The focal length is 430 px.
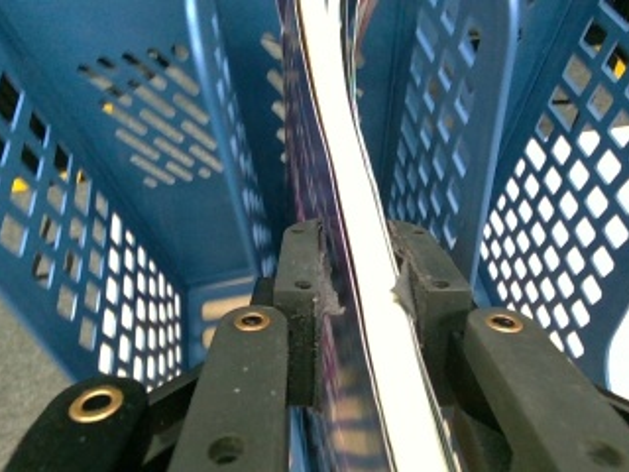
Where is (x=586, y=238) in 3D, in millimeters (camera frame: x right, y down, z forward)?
(146, 2, 226)

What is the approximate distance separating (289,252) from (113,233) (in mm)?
174

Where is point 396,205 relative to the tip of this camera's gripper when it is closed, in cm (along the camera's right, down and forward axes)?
(4.0, -2.6, 15.2)

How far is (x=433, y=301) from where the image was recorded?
0.078 m

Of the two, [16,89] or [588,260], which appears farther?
[588,260]

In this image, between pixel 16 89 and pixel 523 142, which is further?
pixel 523 142

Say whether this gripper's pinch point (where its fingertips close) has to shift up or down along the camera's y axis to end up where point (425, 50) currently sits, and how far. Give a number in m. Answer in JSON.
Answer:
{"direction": "up", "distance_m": 0.084}

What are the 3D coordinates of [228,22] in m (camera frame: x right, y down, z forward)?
(-0.037, -0.092, 0.184)

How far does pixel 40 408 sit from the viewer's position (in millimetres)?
938

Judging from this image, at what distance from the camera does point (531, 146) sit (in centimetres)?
26.3

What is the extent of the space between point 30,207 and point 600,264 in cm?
26.5

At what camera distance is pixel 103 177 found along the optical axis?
23.2 cm

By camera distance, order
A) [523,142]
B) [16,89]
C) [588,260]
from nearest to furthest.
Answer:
[16,89] → [588,260] → [523,142]

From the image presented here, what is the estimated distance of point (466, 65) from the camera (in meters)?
0.143

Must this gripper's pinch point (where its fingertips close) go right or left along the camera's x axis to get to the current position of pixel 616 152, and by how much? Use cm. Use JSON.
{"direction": "right", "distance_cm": 12.7}

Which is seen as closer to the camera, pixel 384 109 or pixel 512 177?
pixel 384 109

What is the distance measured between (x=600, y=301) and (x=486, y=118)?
0.144 meters

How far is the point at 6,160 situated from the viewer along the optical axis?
153 millimetres

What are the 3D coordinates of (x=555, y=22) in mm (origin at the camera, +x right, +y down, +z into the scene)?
(117, -104, 205)

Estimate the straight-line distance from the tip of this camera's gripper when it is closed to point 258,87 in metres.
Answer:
0.135

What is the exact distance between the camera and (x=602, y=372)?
22.5 cm

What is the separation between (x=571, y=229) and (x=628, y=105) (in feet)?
0.244

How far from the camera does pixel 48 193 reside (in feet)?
0.606

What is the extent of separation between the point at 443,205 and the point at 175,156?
148 mm

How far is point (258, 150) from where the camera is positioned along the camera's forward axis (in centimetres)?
24.7

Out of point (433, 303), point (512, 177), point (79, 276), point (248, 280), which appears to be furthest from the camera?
point (248, 280)

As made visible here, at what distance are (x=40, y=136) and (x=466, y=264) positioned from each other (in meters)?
0.191
